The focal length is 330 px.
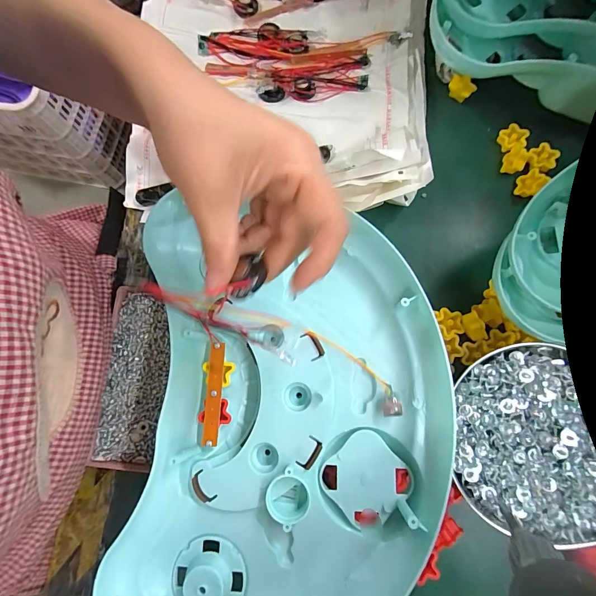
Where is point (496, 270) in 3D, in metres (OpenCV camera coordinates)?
(0.150, -0.021, 0.251)

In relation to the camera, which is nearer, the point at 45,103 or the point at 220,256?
the point at 220,256

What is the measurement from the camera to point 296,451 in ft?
0.81

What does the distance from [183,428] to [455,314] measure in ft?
0.82

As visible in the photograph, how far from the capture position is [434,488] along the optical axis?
22.0cm

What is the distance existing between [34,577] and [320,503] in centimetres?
26.2

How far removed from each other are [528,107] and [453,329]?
0.23m

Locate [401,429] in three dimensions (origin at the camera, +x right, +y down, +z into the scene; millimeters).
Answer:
(76, 96, 243)

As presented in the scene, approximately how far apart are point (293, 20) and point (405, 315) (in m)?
0.35

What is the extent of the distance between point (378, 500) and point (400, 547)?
29 mm

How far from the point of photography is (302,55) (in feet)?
1.18

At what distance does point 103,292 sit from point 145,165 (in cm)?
14.7

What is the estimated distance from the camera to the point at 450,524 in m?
0.26

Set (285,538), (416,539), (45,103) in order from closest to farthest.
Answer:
(416,539), (285,538), (45,103)

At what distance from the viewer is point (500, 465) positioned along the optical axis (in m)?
0.24

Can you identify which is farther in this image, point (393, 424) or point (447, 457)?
point (393, 424)

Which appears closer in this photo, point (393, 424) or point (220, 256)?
point (220, 256)

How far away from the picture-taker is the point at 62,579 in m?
0.28

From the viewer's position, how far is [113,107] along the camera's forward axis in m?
0.20

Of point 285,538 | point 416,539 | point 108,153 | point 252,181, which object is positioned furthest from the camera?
point 108,153

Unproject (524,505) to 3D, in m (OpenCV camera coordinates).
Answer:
(0.155, 0.142, 0.226)

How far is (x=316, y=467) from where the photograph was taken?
0.24 metres

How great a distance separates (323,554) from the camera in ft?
0.76
